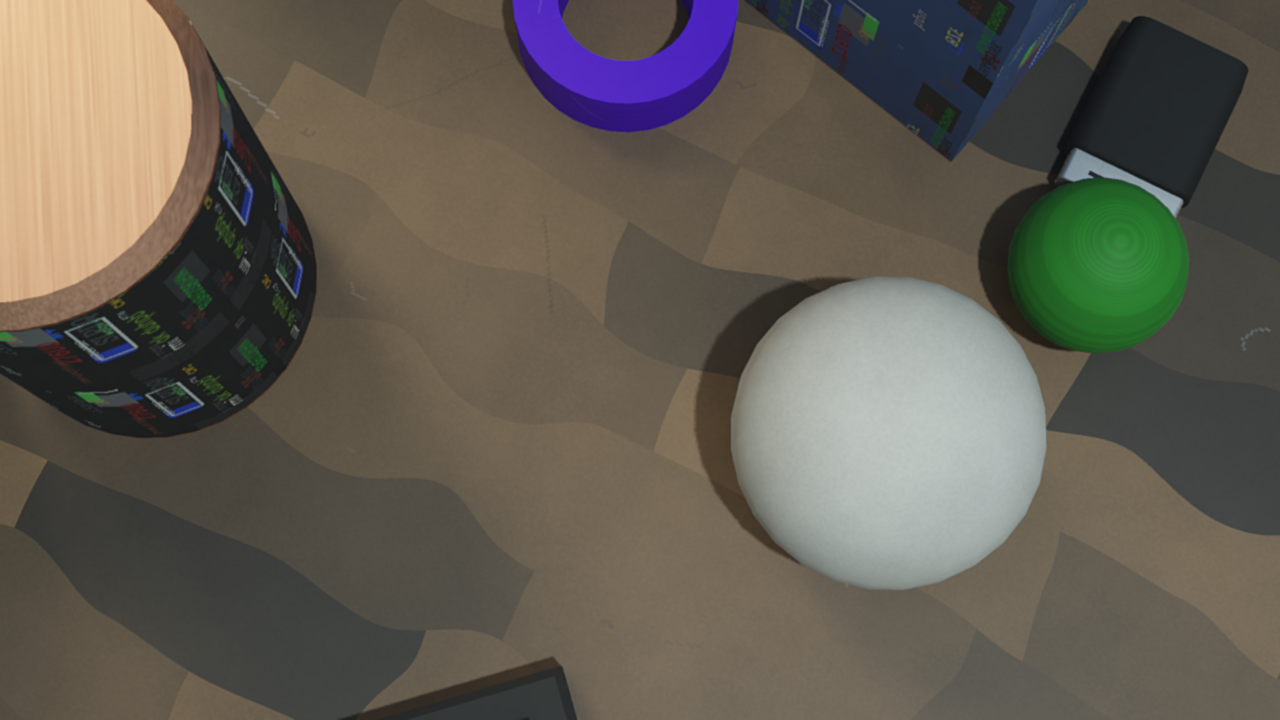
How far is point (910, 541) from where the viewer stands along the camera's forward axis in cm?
35.1

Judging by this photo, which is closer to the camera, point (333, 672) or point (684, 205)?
point (333, 672)

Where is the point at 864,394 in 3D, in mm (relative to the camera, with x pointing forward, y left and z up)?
(346, -44, -7)

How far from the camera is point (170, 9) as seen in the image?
1.045 ft

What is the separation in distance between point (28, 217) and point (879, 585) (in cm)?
18.1

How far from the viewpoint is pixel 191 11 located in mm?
434

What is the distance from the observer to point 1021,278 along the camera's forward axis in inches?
15.51

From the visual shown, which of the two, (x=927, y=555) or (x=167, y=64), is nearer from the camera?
(x=167, y=64)

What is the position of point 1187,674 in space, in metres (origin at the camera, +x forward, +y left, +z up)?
(0.399, -0.124, -0.071)

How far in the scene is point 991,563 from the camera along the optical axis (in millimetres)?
405

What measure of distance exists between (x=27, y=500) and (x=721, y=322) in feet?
0.544

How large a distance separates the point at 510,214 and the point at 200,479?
0.313 feet

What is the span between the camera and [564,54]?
412mm

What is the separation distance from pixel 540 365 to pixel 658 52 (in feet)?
0.274

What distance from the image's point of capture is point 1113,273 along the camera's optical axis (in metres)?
0.381

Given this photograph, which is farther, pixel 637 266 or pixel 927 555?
pixel 637 266

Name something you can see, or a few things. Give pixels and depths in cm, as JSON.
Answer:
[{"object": "plug", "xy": [1155, 113], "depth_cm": 41.8}]

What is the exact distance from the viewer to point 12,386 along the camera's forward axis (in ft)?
1.353
